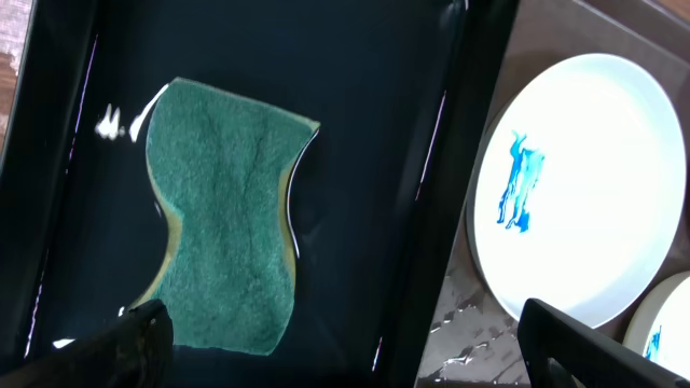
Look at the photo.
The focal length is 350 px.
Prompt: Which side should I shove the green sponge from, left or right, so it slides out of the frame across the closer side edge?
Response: right

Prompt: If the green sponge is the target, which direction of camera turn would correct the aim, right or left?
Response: left

